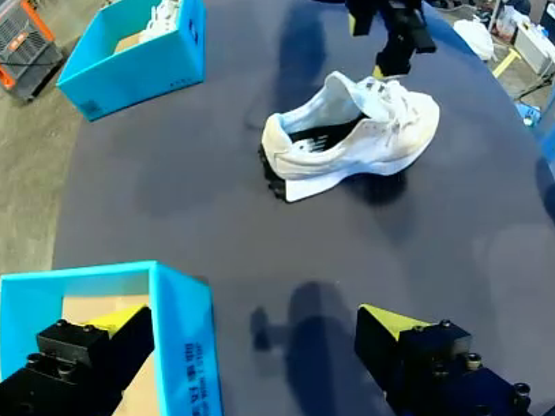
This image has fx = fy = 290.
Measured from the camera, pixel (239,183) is 44cm away.
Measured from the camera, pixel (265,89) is 51cm away.
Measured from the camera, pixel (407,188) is 39cm away.
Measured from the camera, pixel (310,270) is 37cm away.
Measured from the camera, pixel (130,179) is 47cm away.
